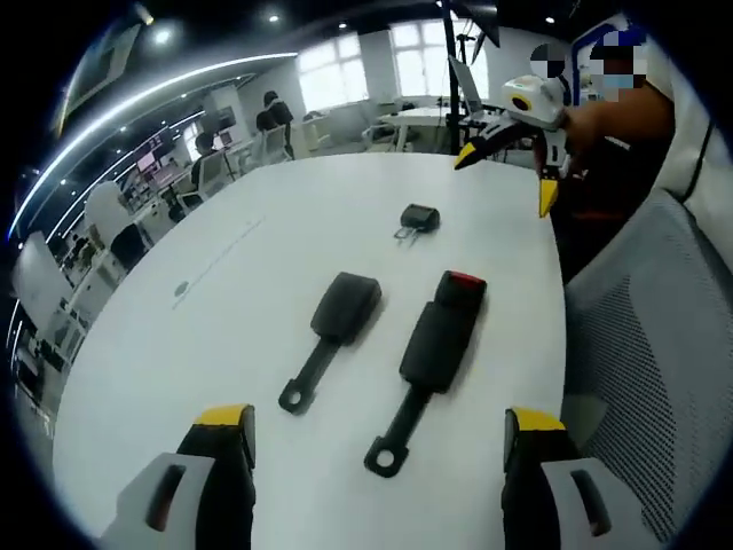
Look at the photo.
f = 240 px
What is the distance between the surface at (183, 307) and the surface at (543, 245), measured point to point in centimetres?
about 57.8 cm
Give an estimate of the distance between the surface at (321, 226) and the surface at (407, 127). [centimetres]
about 207.3 cm
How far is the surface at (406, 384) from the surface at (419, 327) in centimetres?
about 5.2 cm
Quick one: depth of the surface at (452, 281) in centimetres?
about 23.7 cm
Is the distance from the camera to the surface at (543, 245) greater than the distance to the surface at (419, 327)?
yep
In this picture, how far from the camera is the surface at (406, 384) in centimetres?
about 20.1 cm
